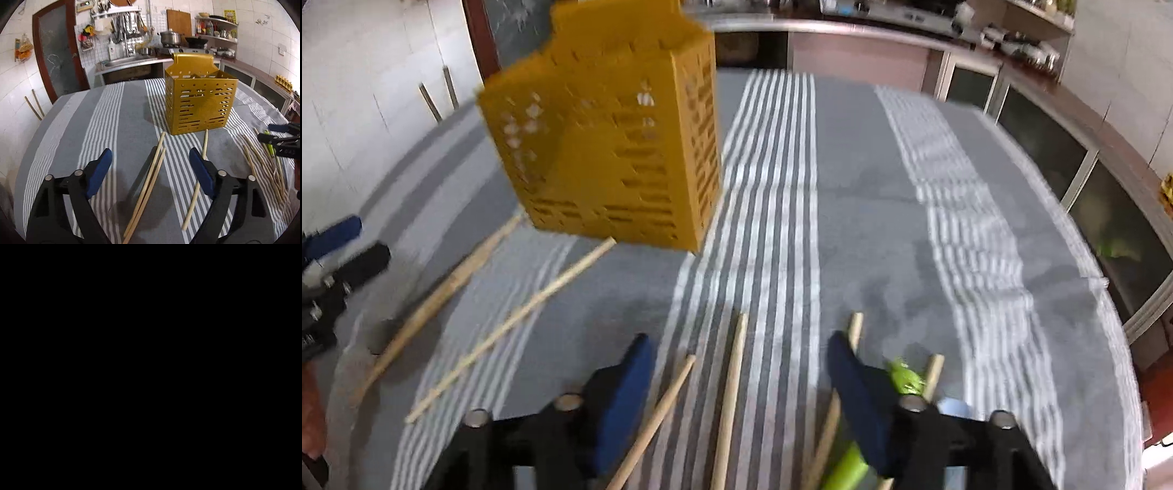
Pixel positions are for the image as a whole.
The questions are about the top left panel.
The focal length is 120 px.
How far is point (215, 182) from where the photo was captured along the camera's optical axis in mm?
64

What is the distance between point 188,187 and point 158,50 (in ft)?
4.424

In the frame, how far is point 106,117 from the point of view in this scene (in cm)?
30.7

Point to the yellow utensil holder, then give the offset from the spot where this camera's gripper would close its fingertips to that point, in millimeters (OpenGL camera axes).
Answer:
(199, 105), offset (95, 62, -79)

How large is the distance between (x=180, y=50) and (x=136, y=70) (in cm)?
50.3

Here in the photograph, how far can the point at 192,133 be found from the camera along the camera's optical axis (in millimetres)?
249

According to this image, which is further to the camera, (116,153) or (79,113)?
(79,113)

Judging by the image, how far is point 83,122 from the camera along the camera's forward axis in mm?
297

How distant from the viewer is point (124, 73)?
0.972 metres

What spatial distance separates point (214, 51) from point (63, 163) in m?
2.200

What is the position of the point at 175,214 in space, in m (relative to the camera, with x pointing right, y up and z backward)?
(0.038, -0.138, -0.123)

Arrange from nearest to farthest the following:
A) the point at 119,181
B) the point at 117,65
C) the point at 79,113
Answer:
the point at 119,181 → the point at 79,113 → the point at 117,65

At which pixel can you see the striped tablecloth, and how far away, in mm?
(120,120), 295 mm

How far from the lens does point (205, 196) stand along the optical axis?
0.137m

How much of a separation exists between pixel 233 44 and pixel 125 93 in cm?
207.4

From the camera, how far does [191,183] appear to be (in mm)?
159

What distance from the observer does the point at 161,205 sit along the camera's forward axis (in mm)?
137

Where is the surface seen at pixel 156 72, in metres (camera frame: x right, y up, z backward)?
(0.064, 0.481, -1.105)

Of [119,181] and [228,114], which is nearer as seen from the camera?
[119,181]
